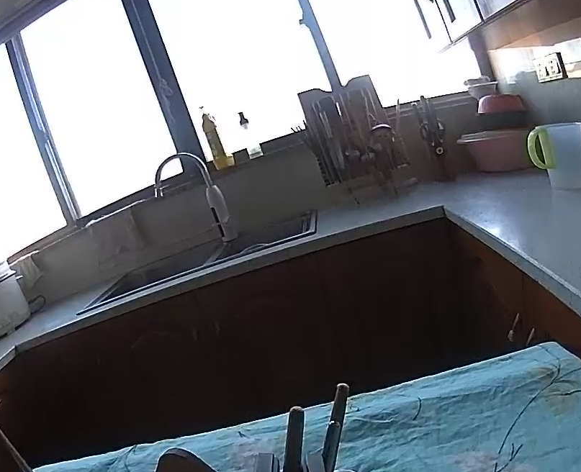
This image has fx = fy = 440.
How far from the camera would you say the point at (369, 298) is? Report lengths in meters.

1.172 meters or so.

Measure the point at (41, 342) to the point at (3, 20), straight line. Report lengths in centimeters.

~168.0 centimeters

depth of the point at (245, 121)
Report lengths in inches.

Roughly 66.9 inches.

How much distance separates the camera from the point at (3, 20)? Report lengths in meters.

It's roughly 1.714 meters from the lens.

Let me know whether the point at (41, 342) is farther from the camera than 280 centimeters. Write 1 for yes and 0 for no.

0

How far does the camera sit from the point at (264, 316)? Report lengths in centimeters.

About 120.5 centimeters.

